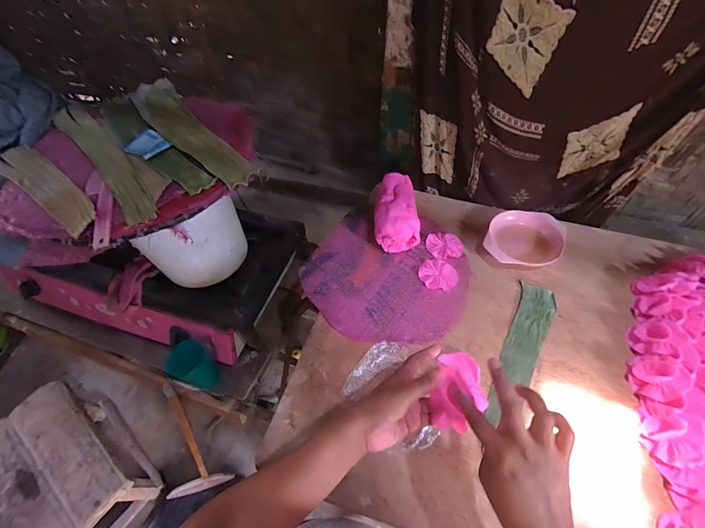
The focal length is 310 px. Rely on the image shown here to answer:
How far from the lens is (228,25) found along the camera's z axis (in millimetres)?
808

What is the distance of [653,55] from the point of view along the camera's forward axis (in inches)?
19.16

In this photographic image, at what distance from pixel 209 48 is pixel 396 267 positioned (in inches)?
31.00

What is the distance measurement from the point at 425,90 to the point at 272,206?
697 mm

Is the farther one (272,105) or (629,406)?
(272,105)

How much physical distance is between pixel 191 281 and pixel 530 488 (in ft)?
2.097

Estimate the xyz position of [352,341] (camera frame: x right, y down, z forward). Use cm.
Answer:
(0.0, 13.6, 55.1)

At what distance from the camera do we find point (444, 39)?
544 millimetres

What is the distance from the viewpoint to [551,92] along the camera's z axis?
564 millimetres

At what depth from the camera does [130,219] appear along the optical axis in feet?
1.461

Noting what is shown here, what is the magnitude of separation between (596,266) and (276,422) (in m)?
0.686

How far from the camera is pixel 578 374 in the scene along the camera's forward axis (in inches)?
20.79

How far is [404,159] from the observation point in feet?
2.645

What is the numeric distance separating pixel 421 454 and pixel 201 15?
1070mm

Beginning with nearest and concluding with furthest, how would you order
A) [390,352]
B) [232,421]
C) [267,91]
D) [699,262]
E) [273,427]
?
[273,427]
[390,352]
[699,262]
[267,91]
[232,421]

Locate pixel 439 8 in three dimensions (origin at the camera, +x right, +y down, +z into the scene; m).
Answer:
(0.143, -0.419, 0.514)

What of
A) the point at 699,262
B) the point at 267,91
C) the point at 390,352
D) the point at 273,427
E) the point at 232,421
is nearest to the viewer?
the point at 273,427

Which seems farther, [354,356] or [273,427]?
[354,356]

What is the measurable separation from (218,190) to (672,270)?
0.859 m

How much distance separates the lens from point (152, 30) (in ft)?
2.918

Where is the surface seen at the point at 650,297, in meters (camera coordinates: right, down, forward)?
(0.556, 0.063, 0.584)

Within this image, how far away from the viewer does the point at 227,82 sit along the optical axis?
0.928m

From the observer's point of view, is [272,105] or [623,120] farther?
[272,105]
